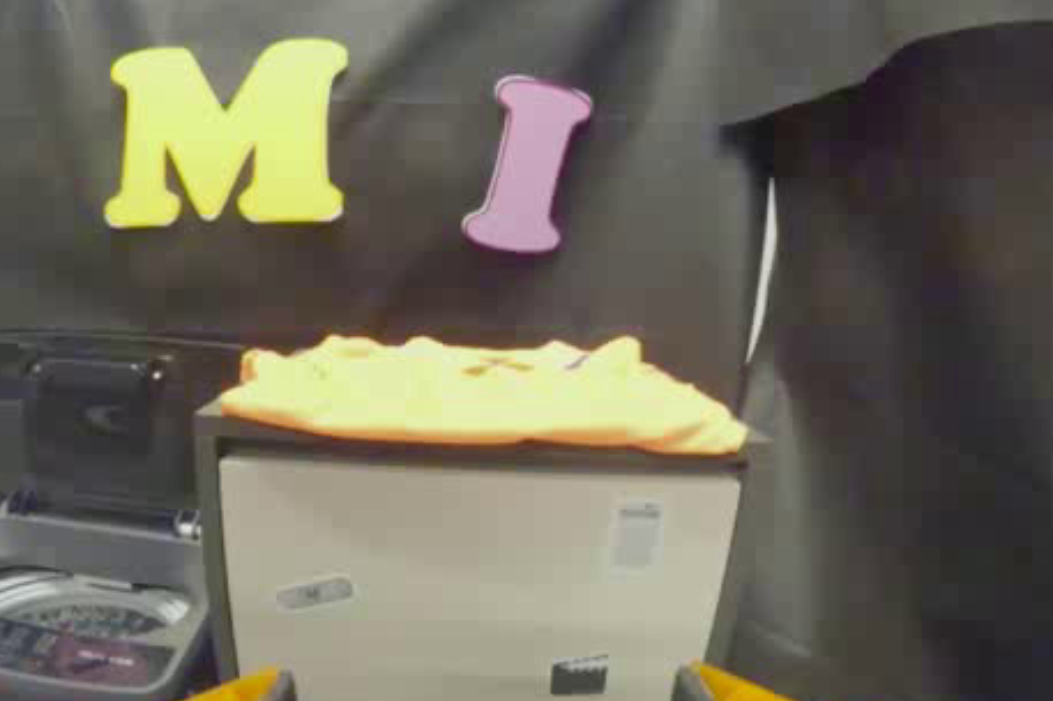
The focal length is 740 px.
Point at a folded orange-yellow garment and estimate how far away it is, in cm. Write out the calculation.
Pixel: (480, 393)
Edges: (239, 381), (718, 399)
Apparent size = sqrt((718 - 239)^2 + (399 - 381)^2) = 479 px
True size ≈ 36.6 cm
Distance from the camera = focal length * true size / apparent size = 740 * 36.6 / 479 = 56.5 cm
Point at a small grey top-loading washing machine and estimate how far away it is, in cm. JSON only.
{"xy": [31, 658], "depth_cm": 53.6}
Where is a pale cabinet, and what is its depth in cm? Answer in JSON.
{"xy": [468, 681], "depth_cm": 55.2}
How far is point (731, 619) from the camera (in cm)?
54.6
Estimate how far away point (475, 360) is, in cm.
63.6
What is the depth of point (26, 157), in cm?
92.6
